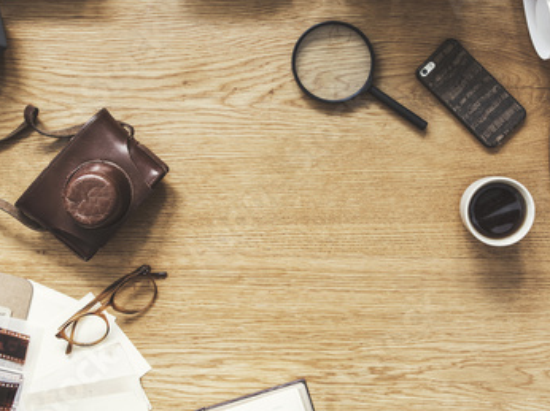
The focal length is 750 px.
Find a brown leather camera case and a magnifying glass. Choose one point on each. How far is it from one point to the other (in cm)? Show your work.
Brown leather camera case: pixel (92, 186), depth: about 82.3 cm
Magnifying glass: pixel (340, 67), depth: about 88.1 cm
Offset in the image plane: about 30.8 cm
Depth offset = 88.1 - 82.3 = 5.8 cm
Total distance = sqrt(offset in the image plane^2 + depth offset^2) = sqrt(30.8^2 + 5.8^2) = 31.3 cm
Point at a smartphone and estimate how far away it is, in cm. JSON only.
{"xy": [471, 92], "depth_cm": 88.4}
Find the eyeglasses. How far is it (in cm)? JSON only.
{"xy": [115, 297], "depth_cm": 88.3}
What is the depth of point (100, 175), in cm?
82.9
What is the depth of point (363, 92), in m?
0.879
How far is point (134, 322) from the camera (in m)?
0.881
